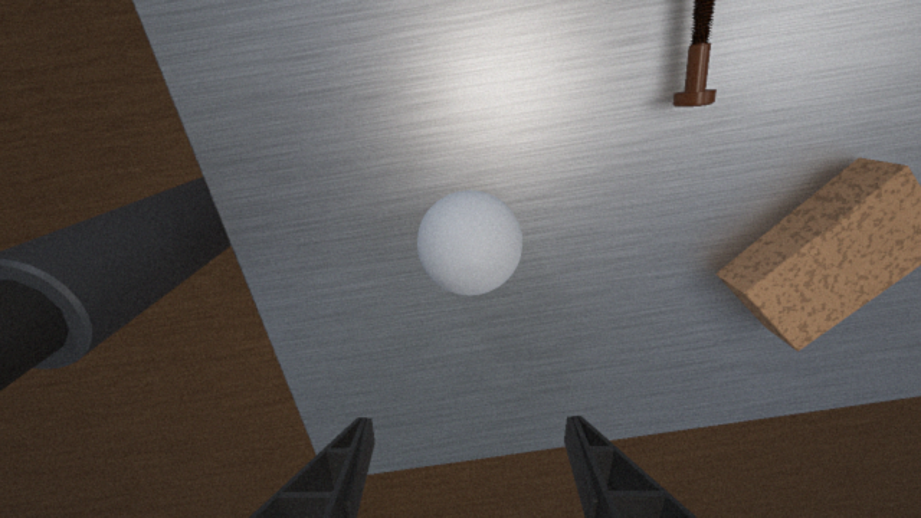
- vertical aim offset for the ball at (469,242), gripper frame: 0.7 in up.
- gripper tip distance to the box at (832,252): 11.5 in.
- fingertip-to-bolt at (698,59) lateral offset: 5.3 in right.
